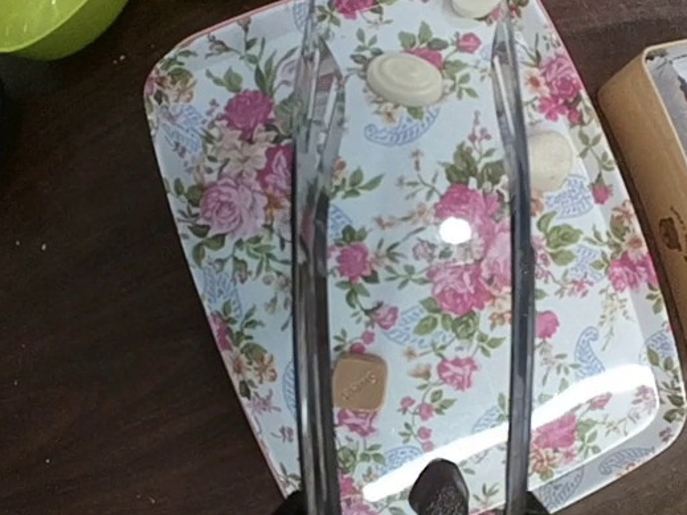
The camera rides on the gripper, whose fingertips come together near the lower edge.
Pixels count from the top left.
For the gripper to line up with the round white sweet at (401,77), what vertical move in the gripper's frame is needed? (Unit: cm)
9.4 up

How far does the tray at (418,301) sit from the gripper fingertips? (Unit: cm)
12.7

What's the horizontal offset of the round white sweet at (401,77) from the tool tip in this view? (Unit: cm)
0.5 to the left

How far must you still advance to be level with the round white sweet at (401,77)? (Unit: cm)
15.8

